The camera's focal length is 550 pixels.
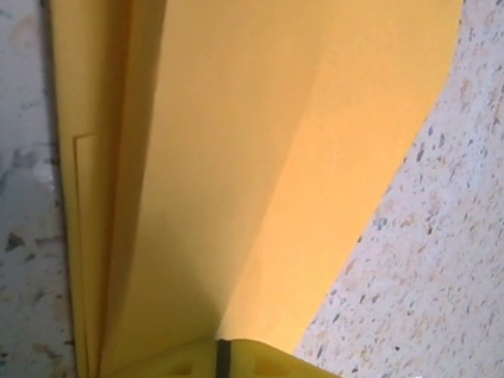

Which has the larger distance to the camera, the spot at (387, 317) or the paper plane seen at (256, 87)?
The spot at (387, 317).
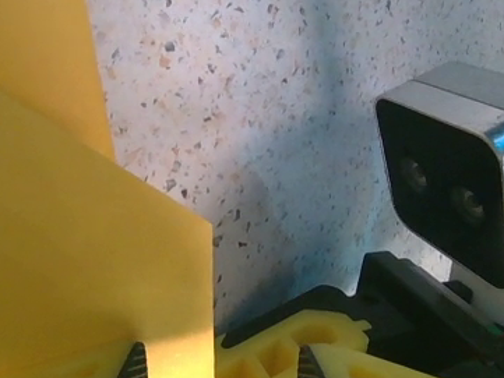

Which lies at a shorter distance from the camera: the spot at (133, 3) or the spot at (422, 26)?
The spot at (133, 3).
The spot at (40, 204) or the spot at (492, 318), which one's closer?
The spot at (40, 204).
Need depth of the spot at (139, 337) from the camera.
96 mm.
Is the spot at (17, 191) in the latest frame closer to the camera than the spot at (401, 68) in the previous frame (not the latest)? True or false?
True.
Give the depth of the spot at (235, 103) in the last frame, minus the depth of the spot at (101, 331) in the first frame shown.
67 mm.
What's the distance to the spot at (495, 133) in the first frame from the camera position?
158 mm.
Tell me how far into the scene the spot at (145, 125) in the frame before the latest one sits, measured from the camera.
65 mm.
